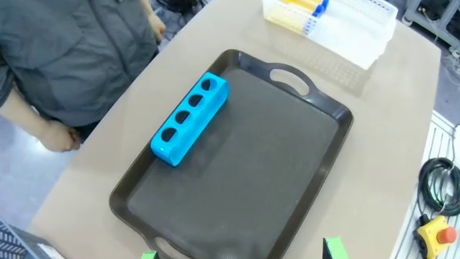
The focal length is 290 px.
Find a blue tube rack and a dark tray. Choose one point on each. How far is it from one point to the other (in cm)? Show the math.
Blue tube rack: pixel (182, 129), depth ≈ 46.2 cm
Dark tray: pixel (230, 208), depth ≈ 47.7 cm
Difference across the image ≈ 14.9 cm
Depth difference = 47.7 − 46.2 = 1.5 cm
Total distance = √(difference across the image² + depth difference²) = √(14.9² + 1.5²) = 15.0 cm
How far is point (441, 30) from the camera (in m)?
1.345
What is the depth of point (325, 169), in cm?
47.3
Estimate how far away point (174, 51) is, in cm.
59.5
